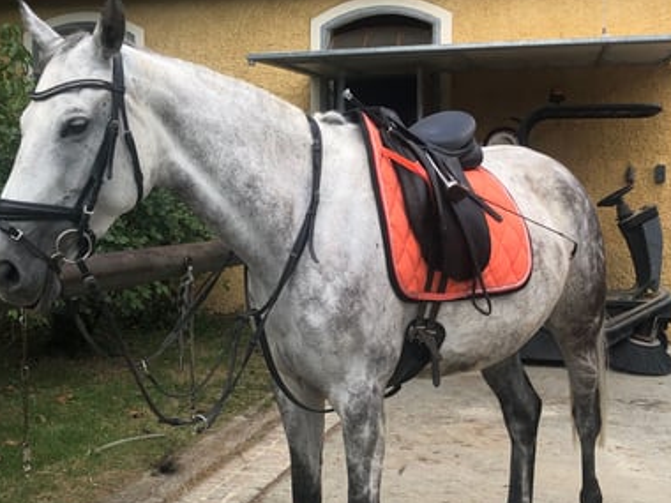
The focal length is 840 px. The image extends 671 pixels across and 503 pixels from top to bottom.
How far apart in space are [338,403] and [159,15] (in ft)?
25.2

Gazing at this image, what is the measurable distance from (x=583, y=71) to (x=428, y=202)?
6281 millimetres

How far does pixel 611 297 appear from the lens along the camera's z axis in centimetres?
766

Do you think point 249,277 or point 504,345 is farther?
point 504,345

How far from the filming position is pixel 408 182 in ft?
9.36

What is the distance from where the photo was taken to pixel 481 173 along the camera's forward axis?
3.46m

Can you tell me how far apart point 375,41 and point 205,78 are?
6721 millimetres

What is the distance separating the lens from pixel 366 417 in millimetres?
2677

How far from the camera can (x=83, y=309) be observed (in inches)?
274

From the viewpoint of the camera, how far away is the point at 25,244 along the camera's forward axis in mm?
2154

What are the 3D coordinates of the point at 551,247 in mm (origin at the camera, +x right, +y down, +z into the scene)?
(910, -13, 3560)

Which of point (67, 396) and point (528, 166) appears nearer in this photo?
point (528, 166)

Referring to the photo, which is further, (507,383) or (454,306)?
(507,383)

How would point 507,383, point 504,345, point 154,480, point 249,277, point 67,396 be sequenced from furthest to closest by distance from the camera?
point 67,396 > point 154,480 > point 507,383 > point 504,345 > point 249,277

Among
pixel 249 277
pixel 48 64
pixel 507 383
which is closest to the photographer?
pixel 48 64

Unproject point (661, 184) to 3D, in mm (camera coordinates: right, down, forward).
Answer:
(3225, -660, 8408)

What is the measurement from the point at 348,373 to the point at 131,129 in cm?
100

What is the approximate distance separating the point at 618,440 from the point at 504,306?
2775 mm

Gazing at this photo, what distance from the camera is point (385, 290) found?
2.70m

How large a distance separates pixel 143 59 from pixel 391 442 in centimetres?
368

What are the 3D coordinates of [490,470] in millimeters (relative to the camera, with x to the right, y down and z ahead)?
(906, 1287, 4922)

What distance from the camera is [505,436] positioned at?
5.56m

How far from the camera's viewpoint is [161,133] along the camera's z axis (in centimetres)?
249
